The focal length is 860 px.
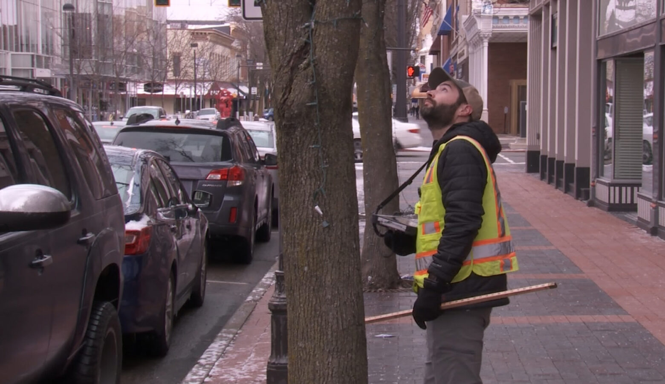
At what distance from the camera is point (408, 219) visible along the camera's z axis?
4.07 m

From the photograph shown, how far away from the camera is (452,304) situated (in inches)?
144

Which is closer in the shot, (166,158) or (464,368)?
(464,368)

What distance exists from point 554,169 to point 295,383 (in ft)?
50.6

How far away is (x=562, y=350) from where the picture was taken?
6.04 meters

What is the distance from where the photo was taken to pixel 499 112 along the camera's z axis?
39406mm

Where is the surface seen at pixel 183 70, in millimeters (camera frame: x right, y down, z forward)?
(-10812, -8807, 62000)

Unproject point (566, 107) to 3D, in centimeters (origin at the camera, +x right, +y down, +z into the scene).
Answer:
(446, -161, 1634)

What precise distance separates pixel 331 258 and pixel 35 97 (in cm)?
210

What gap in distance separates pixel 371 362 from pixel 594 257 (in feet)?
15.9

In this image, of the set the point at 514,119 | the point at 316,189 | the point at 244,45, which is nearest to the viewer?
the point at 316,189

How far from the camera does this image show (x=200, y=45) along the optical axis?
225ft

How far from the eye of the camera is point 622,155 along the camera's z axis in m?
13.5

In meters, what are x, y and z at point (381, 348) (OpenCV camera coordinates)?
(0.35, 1.12, 6.15)

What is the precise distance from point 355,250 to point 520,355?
2.96 metres

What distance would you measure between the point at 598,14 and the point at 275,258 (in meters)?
6.97

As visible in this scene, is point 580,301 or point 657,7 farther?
point 657,7

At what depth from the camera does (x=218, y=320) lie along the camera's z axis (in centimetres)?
784

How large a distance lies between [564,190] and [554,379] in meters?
11.7

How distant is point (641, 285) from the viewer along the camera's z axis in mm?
8195

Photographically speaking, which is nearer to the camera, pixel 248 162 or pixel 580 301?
pixel 580 301

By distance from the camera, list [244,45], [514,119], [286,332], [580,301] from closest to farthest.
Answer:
[286,332] < [580,301] < [514,119] < [244,45]

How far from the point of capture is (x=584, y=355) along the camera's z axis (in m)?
5.88
